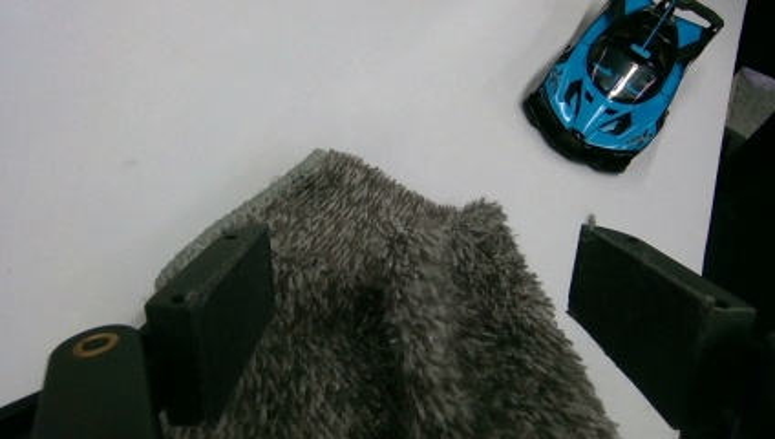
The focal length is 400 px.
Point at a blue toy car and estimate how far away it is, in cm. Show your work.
Location: (596, 107)
Edges: (580, 37), (668, 107)
Size in pixels = √((668 - 580)² + (107 - 37)²) = 112 px
True size ≈ 6.4 cm
Depth = focal length × true size / size in pixels = 400 × 6.4 / 112 = 22.9 cm
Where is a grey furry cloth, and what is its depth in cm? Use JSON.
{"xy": [415, 348], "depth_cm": 9.3}
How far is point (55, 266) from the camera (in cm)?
14.6
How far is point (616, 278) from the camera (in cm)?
8.3
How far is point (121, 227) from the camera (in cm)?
15.6
